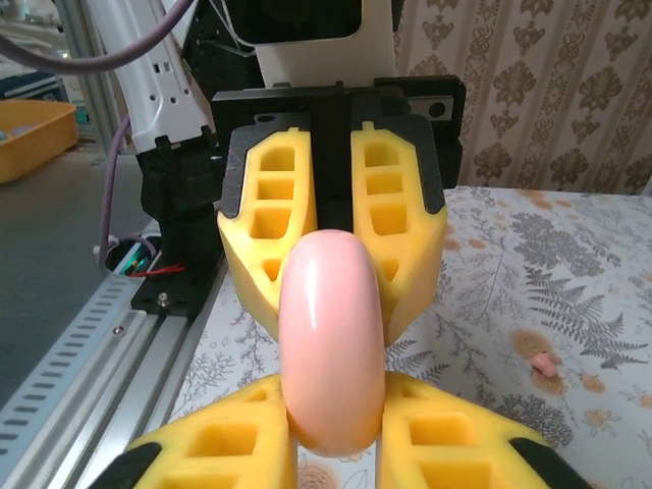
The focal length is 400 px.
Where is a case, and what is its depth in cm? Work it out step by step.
Location: (331, 346)
Endpoints: (331, 229), (331, 456)
Apparent span = 456 - 229 = 227 px
Real span ≈ 4.5 cm
Distance = focal length · real span / apparent span = 400 · 4.5 / 227 = 7.9 cm
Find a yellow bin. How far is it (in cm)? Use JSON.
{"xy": [31, 132], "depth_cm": 64.2}
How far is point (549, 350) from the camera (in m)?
0.38
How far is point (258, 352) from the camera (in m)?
0.37
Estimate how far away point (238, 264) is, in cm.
10.7
